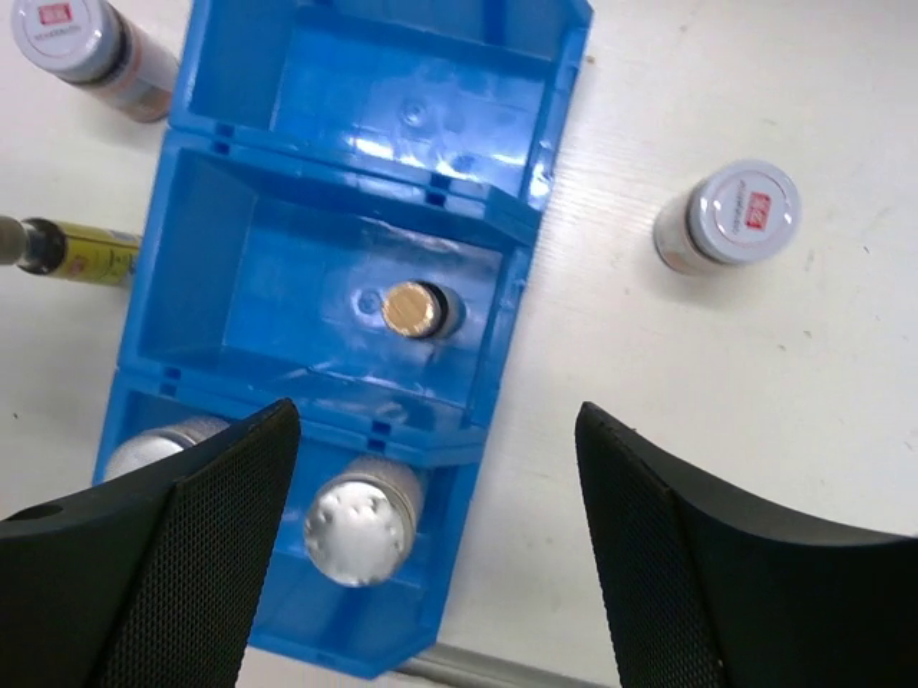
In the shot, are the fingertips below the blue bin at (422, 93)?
yes

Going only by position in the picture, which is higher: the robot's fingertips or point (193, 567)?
the robot's fingertips

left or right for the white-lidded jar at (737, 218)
right

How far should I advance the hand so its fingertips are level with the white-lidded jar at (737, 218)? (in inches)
7.7 in

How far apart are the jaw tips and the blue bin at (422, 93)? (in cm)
36.2 cm

